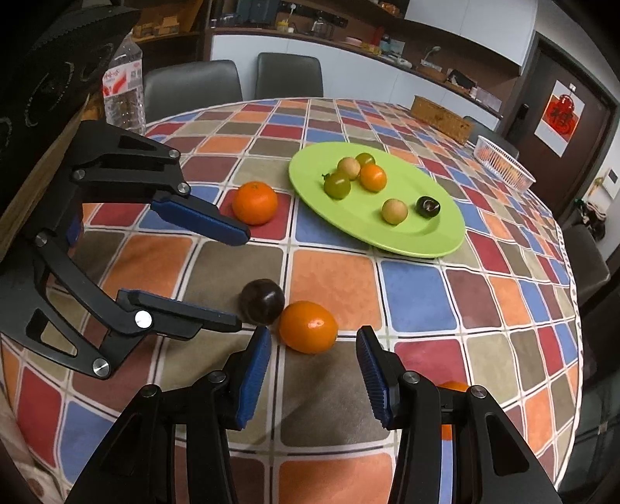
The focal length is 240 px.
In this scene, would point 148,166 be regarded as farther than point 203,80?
No

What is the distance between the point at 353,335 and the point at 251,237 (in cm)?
11.4

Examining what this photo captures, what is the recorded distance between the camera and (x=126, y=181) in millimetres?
87

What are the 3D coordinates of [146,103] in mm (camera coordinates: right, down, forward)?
(-573, -561, 518)

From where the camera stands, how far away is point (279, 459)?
0.100 metres

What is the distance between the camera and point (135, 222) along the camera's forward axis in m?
0.182

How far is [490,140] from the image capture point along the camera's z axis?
0.840 meters

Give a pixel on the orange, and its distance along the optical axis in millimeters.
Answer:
[308, 327], 129 millimeters

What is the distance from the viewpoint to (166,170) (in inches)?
4.31

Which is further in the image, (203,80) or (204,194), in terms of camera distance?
(203,80)

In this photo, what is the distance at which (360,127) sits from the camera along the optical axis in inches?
18.11

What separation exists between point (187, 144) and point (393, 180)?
310 millimetres

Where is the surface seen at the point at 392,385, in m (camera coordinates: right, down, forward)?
(0.028, 0.041, 0.073)

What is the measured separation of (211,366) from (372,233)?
6.41 inches

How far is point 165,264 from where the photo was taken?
0.163 metres

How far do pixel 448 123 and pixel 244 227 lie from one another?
93.6 centimetres

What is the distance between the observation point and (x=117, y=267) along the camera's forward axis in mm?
150

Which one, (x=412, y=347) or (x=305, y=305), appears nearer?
(x=305, y=305)
